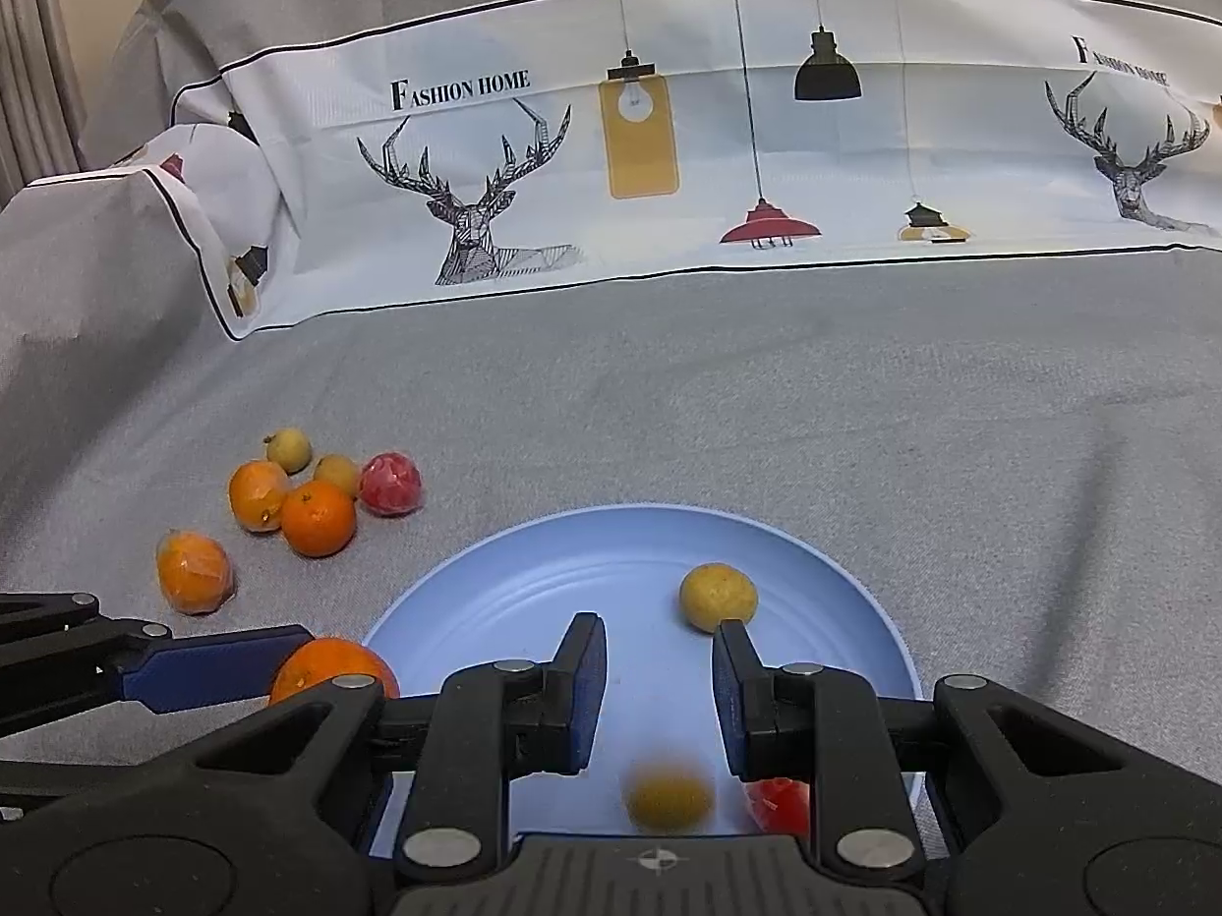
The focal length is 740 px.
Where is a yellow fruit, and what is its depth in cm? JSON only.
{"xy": [714, 595], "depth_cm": 26.9}
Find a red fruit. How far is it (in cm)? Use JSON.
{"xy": [391, 484], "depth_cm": 34.7}
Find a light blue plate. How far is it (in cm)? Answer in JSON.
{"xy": [500, 600], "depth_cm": 29.4}
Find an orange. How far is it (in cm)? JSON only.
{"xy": [315, 515], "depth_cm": 32.4}
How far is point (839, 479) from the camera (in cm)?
34.7
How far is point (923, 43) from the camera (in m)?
0.529
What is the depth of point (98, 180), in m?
0.429
